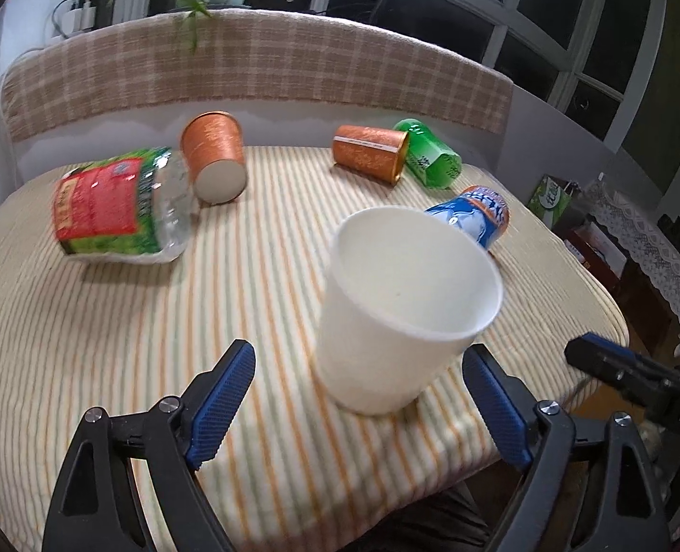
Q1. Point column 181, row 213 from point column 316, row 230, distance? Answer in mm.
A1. Roughly 121 mm in a straight line.

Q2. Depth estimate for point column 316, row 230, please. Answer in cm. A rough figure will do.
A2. Looks like 27 cm.

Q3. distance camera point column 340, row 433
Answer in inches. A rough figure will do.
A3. Estimated at 6 in.

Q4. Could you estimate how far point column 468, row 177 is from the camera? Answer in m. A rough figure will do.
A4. 0.45 m or so.

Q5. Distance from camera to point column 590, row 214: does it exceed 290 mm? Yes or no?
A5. Yes

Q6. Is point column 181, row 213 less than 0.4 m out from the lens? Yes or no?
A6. Yes

